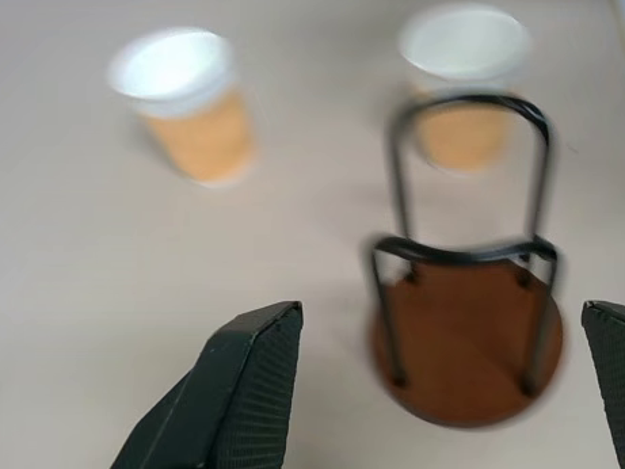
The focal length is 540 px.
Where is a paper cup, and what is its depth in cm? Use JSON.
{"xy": [176, 79], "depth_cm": 34.5}
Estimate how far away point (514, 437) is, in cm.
25.3
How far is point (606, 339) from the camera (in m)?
0.095
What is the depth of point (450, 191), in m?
0.350
